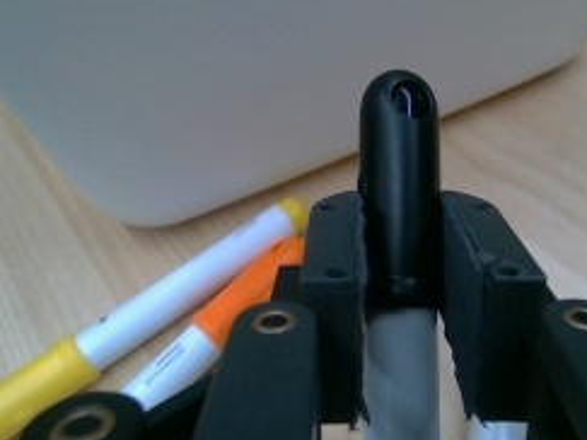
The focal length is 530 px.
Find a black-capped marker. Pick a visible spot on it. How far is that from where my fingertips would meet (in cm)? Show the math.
Where the fingertips would meet: pixel (398, 229), depth: about 11.2 cm
Black-capped marker: pixel (399, 168), depth: about 10.2 cm
Ahead = object depth - fingertip depth = 10.2 - 11.2 = -1.0 cm
Right of the fingertips: about 0.0 cm
Down from the fingertips: about -1.2 cm
Distance = sqrt(ahead^2 + right^2 + down^2) = sqrt((-1.0)^2 + 0.0^2 + (-1.2)^2) = 1.6 cm
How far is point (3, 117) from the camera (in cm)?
25.3
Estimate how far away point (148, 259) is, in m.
0.20
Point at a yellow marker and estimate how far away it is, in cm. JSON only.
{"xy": [117, 342], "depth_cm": 17.0}
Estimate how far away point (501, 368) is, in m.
0.08
